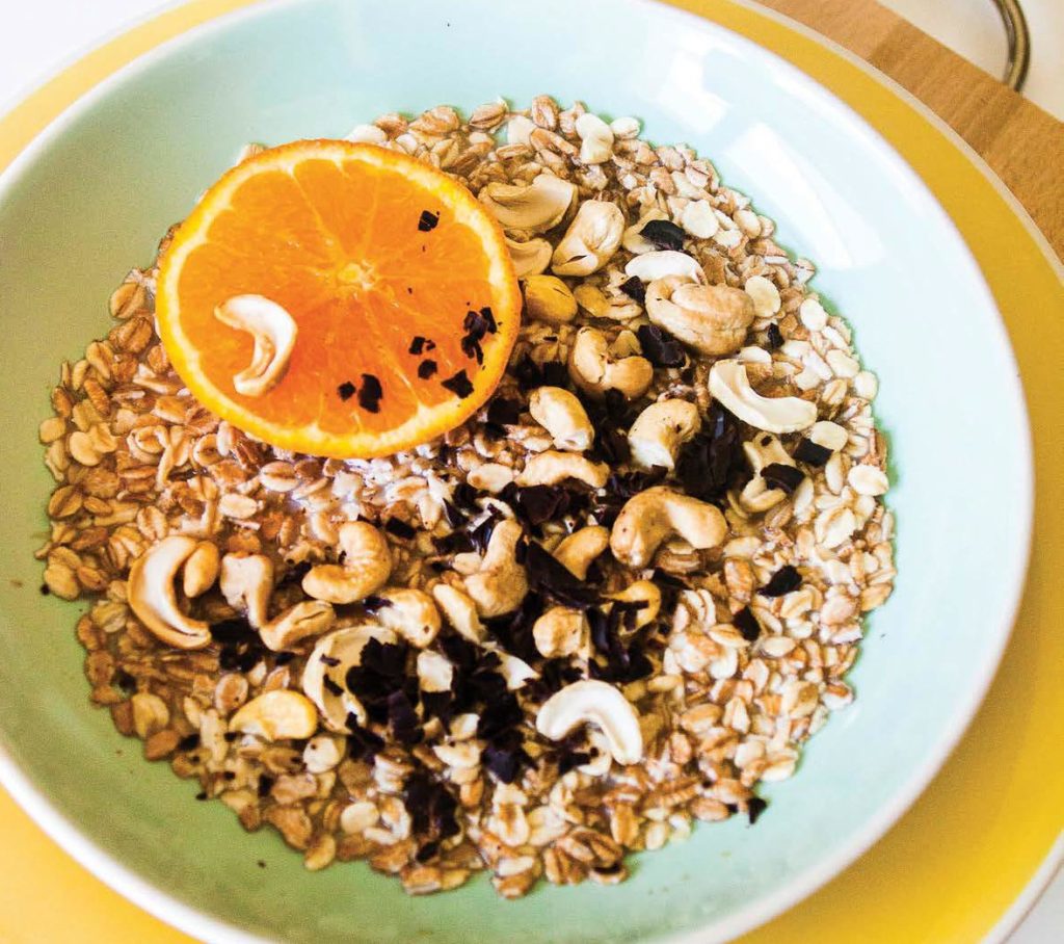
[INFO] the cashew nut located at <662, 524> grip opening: 1.5 centimetres
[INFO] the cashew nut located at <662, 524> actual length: 2.2 centimetres
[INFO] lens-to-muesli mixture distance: 28.8 centimetres
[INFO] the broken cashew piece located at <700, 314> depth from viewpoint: 30.5 centimetres
